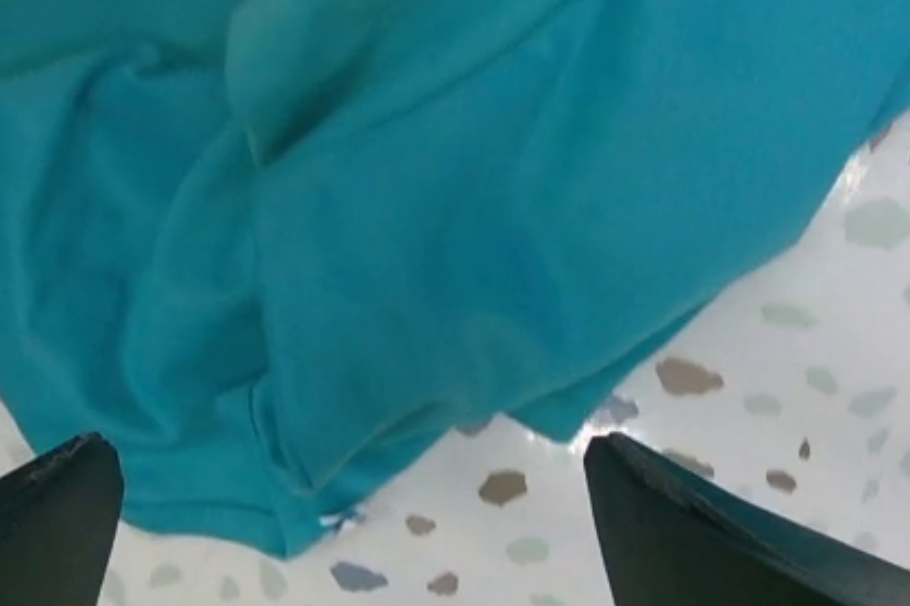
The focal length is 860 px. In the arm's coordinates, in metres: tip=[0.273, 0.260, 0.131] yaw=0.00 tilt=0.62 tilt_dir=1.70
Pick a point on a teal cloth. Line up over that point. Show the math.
Teal cloth: at (275, 188)
Spot straight below the gripper: (372, 358)
Gap right in the image ≈ -0.024 m
Gap up in the image ≈ 0.040 m
Image right, in the arm's axes = (cos(yaw), sin(yaw)) = (cos(0.00), sin(0.00)) = (1.000, 0.000)
Image up, in the arm's axes = (-sin(yaw), cos(yaw)) = (0.000, 1.000)
Move = gap right × image right + gap up × image up = -0.024 × (1.000, 0.000) + 0.040 × (0.000, 1.000) = (-0.024, 0.040) m
Goal = tip + move = (0.273, 0.260) + (-0.024, 0.040) = (0.249, 0.300) m
Length of the move = √((-0.024)² + 0.040²) = 0.047 m
Lined up before the move (within 0.02 m)? 0.047 ≥ 0.02, so no
